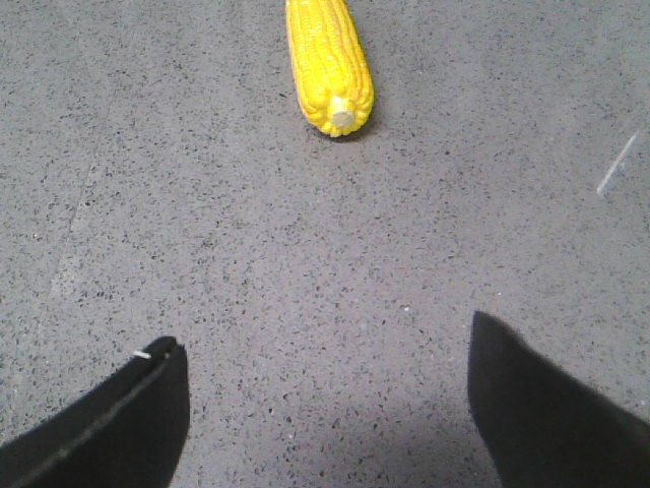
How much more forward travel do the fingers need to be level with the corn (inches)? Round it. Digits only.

9

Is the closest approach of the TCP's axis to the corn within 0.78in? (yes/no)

No

